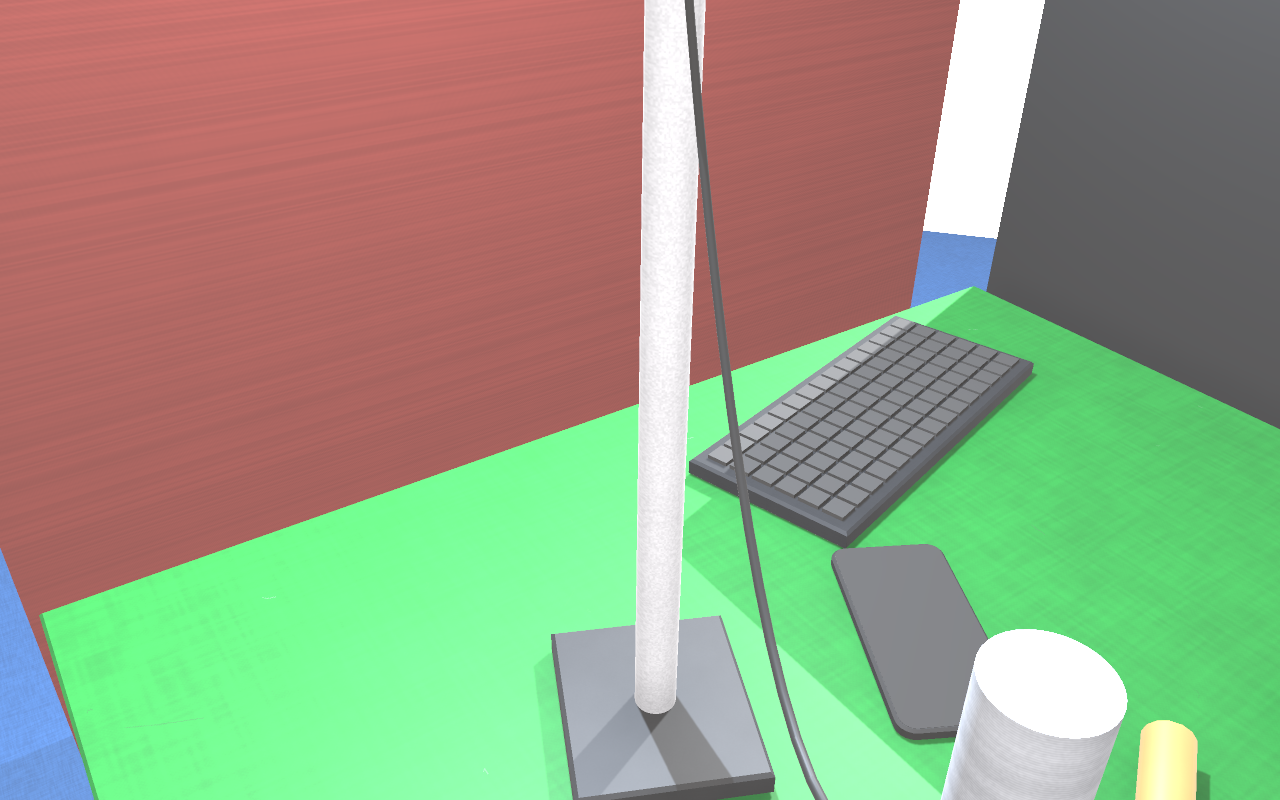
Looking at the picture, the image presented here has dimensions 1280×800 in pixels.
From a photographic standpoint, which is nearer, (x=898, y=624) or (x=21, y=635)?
(x=898, y=624)

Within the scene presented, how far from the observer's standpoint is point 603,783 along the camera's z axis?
1.729 feet

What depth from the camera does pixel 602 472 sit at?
77.5cm

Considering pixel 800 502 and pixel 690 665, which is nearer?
pixel 690 665

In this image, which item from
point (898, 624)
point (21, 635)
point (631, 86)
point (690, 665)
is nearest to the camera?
point (690, 665)

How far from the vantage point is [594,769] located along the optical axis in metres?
0.534

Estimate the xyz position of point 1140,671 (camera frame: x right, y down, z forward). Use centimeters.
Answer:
(28.7, 15.6, 61.5)

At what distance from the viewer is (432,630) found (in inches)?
25.06

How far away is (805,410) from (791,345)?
251 millimetres

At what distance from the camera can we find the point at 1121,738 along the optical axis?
1.883 ft

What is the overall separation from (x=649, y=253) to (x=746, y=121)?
507mm

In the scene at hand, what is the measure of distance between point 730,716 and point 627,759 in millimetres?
61

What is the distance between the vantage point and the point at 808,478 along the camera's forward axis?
743 millimetres

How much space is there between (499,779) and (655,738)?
8.2 cm

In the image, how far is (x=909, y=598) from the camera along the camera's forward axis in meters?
0.653

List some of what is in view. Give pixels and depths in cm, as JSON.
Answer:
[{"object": "phone", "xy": [912, 633], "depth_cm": 62.8}]

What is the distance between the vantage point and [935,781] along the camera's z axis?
0.549m

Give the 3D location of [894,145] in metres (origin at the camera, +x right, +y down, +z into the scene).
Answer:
(0.241, -0.241, 1.016)
